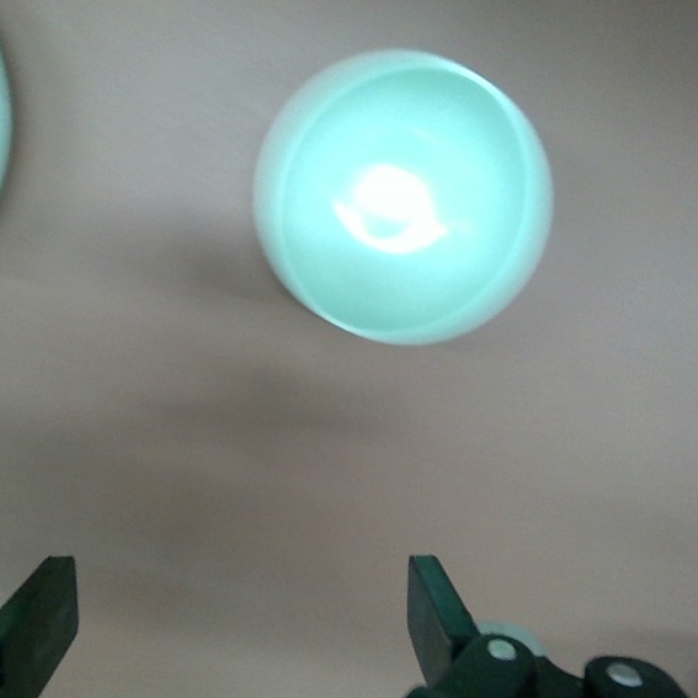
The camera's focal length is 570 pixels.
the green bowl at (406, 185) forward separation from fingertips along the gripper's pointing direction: 6 in
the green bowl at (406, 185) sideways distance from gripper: 3 in right
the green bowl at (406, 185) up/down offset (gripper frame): 6 in up
